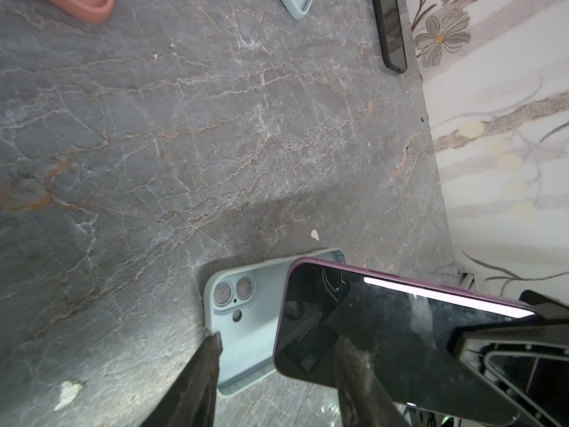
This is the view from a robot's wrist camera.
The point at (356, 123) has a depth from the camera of 310mm.
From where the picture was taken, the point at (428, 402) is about 142mm away.
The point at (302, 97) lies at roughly 244mm from the camera.
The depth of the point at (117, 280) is 126mm.
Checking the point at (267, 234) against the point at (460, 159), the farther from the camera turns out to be the point at (460, 159).
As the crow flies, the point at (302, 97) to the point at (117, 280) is 216mm.
